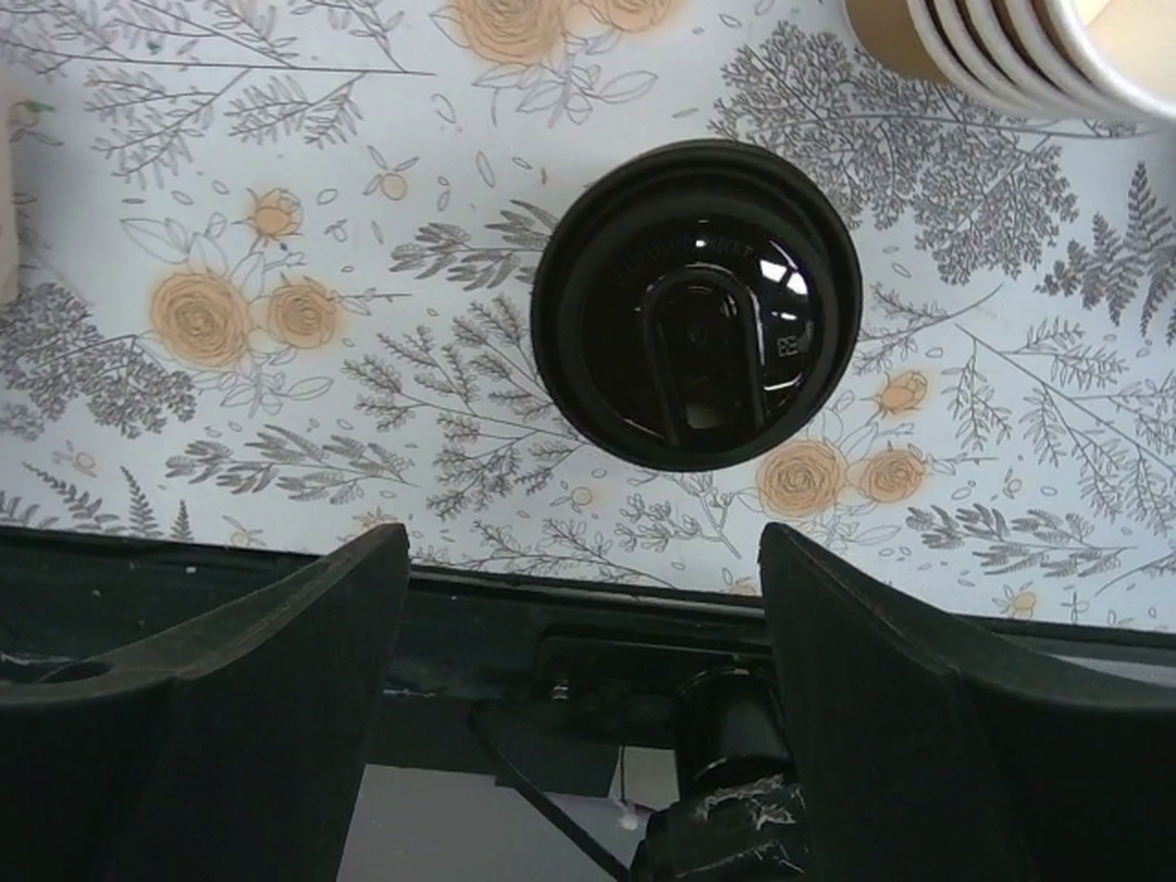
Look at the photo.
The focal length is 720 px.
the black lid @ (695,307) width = 0.08m
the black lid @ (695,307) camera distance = 0.18m
